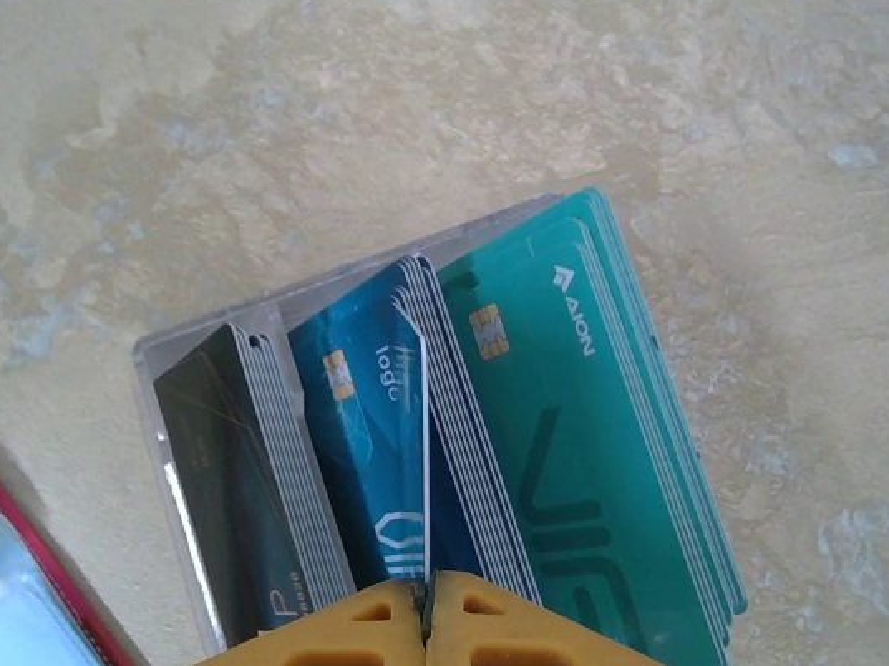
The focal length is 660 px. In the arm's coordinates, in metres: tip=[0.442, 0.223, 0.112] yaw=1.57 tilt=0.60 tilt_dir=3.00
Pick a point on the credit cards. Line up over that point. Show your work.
Credit cards: at (563, 428)
Spot straight below the gripper: (413, 565)
Error right in the image ≈ 0.030 m
Error up in the image ≈ 0.028 m
Image right, in the arm's axes = (cos(yaw), sin(yaw)) = (cos(1.57), sin(1.57)) = (0.001, 1.000)
Image up, in the arm's axes = (-sin(yaw), cos(yaw)) = (-1.000, 0.001)
Move = error right * image right + error up * image up = 0.030 * (0.001, 1.000) + 0.028 * (-1.000, 0.001) = (-0.028, 0.030) m
Target = tip + move = (0.442, 0.223) + (-0.028, 0.030) = (0.414, 0.253) m
Length of the move = sqrt((-0.028)^2 + 0.030^2) = 0.041 m
Lined up already (within 0.02 m)? 0.041 >= 0.02, so no
